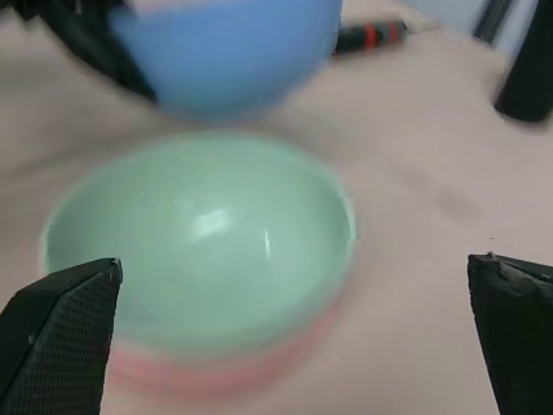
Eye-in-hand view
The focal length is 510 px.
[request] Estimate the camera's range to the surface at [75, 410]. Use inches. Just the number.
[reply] 2.9
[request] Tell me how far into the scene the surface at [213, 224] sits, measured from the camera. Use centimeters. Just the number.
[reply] 28.4
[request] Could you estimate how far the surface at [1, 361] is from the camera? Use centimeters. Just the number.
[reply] 6.1
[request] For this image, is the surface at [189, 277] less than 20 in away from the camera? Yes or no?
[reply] Yes
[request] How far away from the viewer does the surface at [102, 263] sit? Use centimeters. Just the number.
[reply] 9.5
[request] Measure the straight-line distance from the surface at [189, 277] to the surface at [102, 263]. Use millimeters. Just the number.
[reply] 175
